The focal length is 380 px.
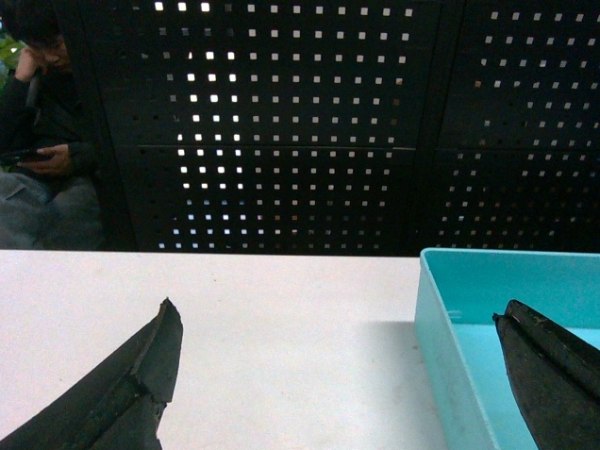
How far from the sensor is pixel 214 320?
44.2cm

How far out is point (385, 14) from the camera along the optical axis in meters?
0.632

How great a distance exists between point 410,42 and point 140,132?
20.19 inches

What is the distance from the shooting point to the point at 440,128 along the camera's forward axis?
28.85 inches

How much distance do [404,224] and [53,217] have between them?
0.916m

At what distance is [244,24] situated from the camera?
0.638 metres

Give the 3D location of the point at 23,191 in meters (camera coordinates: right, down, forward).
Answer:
(-0.726, -0.089, 1.024)

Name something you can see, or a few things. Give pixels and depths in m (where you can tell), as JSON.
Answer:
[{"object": "white table", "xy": [282, 329], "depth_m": 0.433}, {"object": "turquoise tub", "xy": [451, 311]}]

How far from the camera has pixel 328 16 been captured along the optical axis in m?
0.631

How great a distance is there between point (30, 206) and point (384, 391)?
104.7 cm

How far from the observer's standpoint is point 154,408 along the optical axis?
83 mm

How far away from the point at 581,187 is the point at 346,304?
663mm

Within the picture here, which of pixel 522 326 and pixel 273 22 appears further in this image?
pixel 273 22

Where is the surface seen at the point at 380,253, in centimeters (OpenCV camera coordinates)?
(18.4, 6.5, 87.0)

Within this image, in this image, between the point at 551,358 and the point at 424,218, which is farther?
the point at 424,218

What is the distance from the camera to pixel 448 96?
2.304 feet

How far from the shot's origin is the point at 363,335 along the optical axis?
0.429m

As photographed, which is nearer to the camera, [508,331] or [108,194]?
[508,331]
